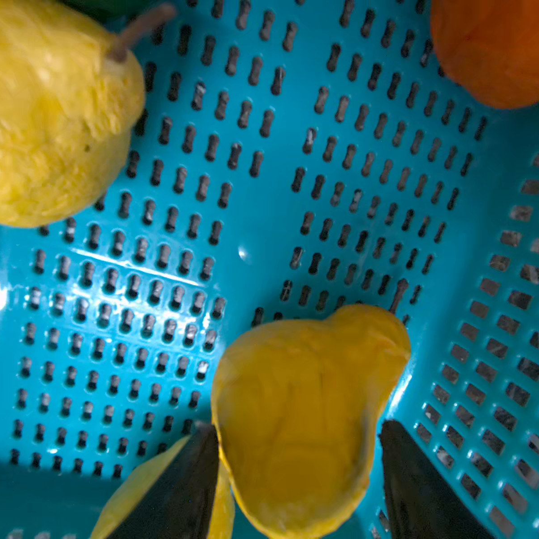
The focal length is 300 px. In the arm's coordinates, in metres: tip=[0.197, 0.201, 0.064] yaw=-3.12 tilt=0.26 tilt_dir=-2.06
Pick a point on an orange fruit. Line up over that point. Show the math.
Orange fruit: at (532, 41)
Going straight down, the gripper lands at: (283, 351)
Error right in the image ≈ 0.069 m
Error up in the image ≈ 0.110 m
Image right, in the arm's axes = (cos(yaw), sin(yaw)) = (cos(-3.12), sin(-3.12)) = (-1.000, -0.022)
Image up, in the arm's axes = (-sin(yaw), cos(yaw)) = (0.022, -1.000)
Move = error right · image right + error up · image up = 0.069 · (-1.000, -0.022) + 0.110 · (0.022, -1.000) = (-0.067, -0.112) m
Target = tip + move = (0.197, 0.201) + (-0.067, -0.112) = (0.130, 0.089) m
Length of the move = √((-0.067)² + (-0.112)²) = 0.131 m
Already lined up (within 0.02 m)? 0.131 ≥ 0.02, so no
